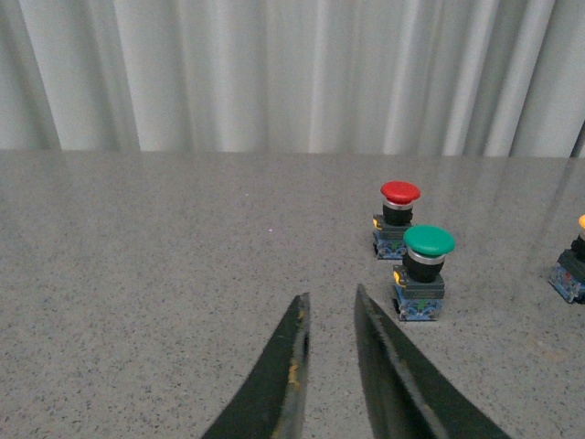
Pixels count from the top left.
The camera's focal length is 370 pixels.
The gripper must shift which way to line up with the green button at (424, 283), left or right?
Should be right.
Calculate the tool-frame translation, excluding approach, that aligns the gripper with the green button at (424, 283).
It's 9.6 centimetres to the right and 11.6 centimetres down.
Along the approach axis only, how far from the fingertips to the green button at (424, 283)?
I'd say 14.9 centimetres.
